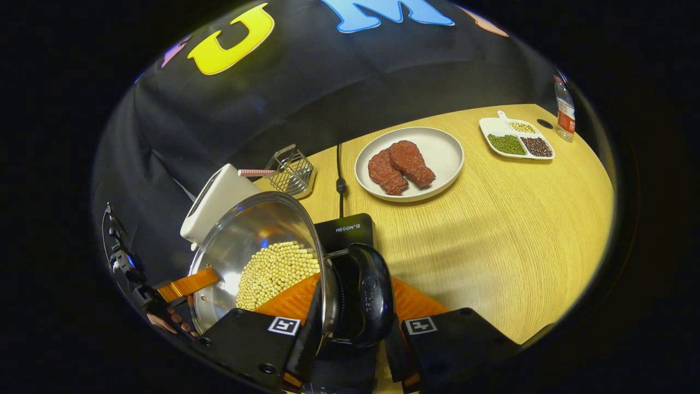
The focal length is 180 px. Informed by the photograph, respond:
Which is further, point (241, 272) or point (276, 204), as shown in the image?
point (241, 272)

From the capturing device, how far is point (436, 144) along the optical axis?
32.1cm

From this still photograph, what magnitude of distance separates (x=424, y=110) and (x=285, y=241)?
50.9 centimetres

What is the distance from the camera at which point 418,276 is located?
0.196 m

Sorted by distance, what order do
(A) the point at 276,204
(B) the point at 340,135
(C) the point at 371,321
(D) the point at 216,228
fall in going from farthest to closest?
(B) the point at 340,135, (D) the point at 216,228, (A) the point at 276,204, (C) the point at 371,321

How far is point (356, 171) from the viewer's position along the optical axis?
0.330 meters

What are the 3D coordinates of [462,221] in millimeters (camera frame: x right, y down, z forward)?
(158, 33, 213)

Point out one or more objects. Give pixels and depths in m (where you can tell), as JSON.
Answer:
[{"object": "wooden table", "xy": [519, 230]}, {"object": "black induction cooktop", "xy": [346, 230]}, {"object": "plate", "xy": [440, 150], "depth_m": 0.307}, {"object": "bottle", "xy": [564, 112]}]

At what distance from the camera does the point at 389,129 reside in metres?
0.463

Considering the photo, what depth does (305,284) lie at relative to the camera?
112mm

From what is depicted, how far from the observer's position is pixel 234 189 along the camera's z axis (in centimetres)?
35.6

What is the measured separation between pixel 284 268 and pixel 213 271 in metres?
0.151

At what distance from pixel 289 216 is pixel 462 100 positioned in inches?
22.54

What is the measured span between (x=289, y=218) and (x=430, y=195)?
201 mm

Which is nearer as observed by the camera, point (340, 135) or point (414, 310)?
point (414, 310)

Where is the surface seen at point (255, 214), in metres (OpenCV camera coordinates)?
(-0.131, 0.021, 0.213)

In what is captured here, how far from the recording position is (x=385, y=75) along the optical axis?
34.3 centimetres

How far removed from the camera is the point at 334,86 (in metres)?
0.370
